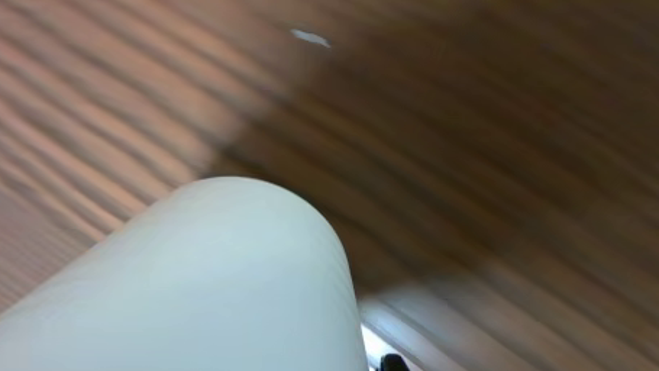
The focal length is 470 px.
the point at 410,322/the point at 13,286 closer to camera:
the point at 410,322
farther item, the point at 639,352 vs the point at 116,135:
the point at 116,135
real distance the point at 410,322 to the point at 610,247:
2.3 in
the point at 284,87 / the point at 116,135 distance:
2.2 in
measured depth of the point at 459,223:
4.9 in
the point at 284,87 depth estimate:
5.2 in
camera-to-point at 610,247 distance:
4.6 in
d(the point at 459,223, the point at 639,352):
2.3 in
